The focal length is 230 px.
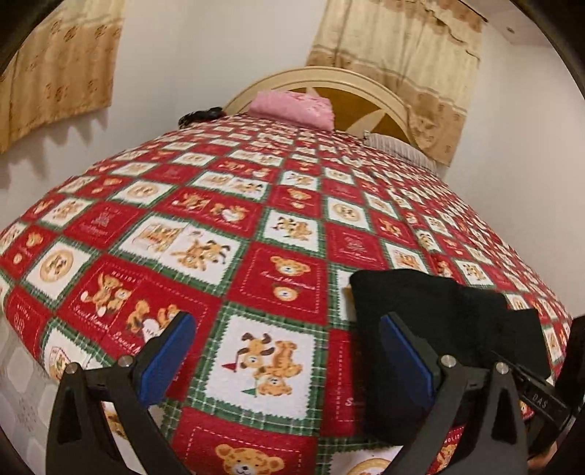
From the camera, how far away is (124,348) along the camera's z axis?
0.431 ft

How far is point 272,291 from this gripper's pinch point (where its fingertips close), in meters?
0.086

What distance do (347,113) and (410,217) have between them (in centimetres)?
149.2

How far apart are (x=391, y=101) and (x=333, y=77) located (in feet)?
1.689

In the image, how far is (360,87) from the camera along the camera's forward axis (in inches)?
54.59

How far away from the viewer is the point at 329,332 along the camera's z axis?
190 millimetres

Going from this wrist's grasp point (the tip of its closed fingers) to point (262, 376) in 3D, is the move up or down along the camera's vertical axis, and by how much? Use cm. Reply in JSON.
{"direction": "down", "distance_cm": 6.0}

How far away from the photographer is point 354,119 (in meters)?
1.560

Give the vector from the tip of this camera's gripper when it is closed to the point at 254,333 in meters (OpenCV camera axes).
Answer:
(-0.026, 0.035, 0.046)

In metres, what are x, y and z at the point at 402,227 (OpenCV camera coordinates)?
(0.239, -0.046, 0.418)

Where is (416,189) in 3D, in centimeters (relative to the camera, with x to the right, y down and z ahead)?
(50.0, -23.0, 73.2)

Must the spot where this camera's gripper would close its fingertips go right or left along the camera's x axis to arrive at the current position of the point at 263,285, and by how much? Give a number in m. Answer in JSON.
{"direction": "left", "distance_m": 0.022}

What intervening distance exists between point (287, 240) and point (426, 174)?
4.675 ft

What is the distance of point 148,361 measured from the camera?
67 millimetres

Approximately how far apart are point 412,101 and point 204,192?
201.2 centimetres

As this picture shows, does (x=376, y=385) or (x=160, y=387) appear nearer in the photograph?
(x=160, y=387)

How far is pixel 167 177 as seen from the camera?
36.8 cm

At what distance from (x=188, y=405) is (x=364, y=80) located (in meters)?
2.043

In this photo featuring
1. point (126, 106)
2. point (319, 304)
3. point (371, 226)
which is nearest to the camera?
point (319, 304)

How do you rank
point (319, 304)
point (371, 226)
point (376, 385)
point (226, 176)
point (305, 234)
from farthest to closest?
point (226, 176) > point (371, 226) > point (305, 234) > point (319, 304) > point (376, 385)

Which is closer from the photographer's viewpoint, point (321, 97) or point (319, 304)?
point (319, 304)

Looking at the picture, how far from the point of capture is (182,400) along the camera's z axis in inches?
4.66

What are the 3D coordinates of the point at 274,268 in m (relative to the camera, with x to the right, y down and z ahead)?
(-0.013, 0.020, 0.243)

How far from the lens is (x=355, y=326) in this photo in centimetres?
20.1

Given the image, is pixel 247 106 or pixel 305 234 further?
pixel 247 106

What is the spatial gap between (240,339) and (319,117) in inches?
58.06

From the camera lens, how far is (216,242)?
25.6 centimetres
